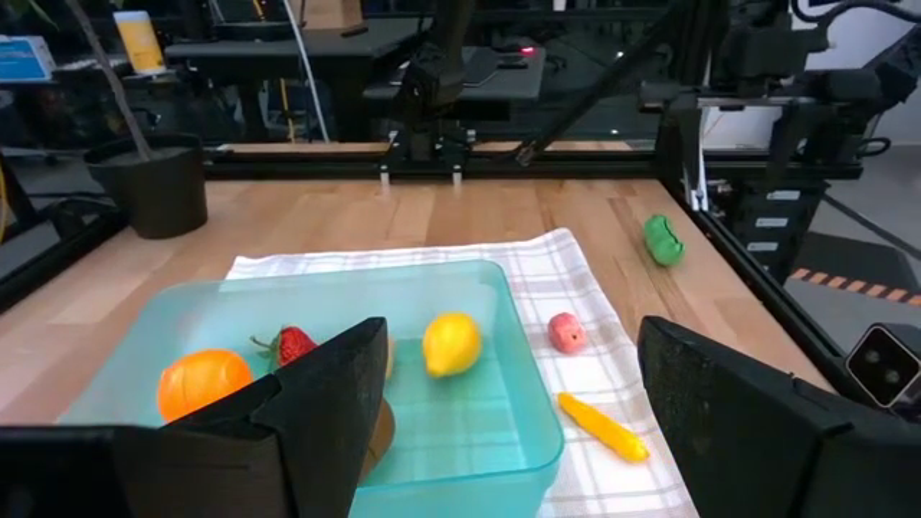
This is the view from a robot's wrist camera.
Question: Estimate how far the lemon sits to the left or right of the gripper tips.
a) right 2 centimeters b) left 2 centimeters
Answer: b

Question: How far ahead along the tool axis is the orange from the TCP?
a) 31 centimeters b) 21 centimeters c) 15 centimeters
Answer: c

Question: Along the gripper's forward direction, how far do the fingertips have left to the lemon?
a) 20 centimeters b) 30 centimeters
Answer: a

